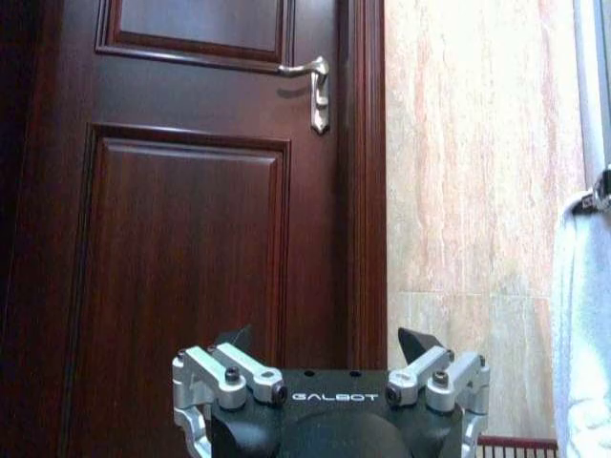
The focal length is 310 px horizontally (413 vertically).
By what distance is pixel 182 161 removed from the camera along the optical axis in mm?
679

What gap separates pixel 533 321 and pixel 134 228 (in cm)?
85.0

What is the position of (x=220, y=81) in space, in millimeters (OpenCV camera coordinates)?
(-209, -265, 707)

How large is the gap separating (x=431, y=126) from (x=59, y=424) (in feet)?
2.87

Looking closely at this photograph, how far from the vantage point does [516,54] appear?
2.352 ft

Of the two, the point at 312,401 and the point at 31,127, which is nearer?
the point at 312,401

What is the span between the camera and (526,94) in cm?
70.8

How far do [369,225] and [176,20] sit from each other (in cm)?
56.5

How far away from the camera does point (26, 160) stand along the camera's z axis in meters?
0.63

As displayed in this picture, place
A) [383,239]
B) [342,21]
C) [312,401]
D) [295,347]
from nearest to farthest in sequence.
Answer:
[312,401] < [383,239] < [295,347] < [342,21]

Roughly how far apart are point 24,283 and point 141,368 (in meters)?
0.26

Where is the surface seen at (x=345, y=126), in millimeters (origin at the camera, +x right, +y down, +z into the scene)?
(75, -181, 686)

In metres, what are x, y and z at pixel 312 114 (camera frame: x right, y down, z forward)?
(0.003, -0.212, 0.728)

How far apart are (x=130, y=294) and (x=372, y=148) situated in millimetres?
546

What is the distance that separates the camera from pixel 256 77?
2.365 feet

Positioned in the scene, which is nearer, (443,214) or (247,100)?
(443,214)

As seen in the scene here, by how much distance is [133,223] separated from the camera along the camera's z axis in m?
0.65

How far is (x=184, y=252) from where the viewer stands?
0.66 metres

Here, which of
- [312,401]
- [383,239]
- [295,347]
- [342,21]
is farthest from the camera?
[342,21]

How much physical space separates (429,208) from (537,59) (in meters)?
0.40

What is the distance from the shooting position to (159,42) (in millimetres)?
697

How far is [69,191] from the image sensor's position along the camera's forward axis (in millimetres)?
635

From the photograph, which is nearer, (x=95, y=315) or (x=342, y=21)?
(x=95, y=315)
